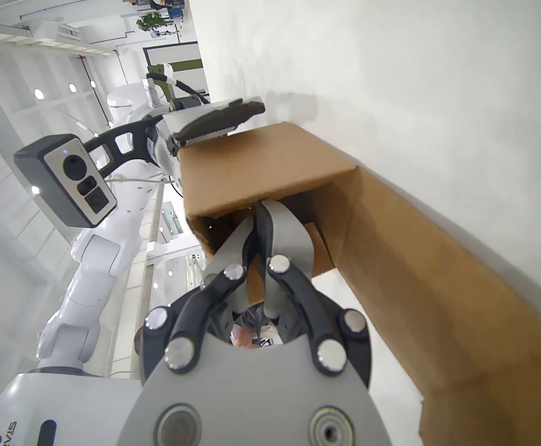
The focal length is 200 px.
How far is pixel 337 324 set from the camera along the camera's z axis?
66mm

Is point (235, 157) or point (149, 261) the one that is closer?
point (235, 157)

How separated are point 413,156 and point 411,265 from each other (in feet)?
0.138

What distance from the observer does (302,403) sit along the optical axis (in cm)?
4.5

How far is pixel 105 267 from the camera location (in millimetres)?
398

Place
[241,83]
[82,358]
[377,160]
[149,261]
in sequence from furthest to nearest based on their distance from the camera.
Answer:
[149,261] > [82,358] > [241,83] > [377,160]

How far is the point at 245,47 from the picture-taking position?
18.9 centimetres

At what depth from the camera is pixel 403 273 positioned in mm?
81

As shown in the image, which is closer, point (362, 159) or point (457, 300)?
point (457, 300)

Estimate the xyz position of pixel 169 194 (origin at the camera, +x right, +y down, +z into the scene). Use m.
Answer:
(-2.932, -0.476, 6.219)

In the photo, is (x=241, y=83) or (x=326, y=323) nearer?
(x=326, y=323)

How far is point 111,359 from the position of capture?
12.010ft

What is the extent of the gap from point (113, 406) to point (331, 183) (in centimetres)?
52.7

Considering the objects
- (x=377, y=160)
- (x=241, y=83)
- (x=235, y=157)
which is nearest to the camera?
(x=377, y=160)

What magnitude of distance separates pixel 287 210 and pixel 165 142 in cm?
13.8

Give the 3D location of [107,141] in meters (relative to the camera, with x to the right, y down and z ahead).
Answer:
(-0.143, -0.063, 0.177)

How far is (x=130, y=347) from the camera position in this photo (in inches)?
151.33

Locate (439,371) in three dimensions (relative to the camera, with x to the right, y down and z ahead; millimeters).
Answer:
(72, 66, 72)

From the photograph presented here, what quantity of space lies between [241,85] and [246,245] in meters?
0.208

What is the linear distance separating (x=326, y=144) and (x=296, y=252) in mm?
65

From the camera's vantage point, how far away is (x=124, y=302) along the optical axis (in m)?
4.668

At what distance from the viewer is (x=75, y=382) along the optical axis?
33.4 centimetres

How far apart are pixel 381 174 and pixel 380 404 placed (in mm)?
178
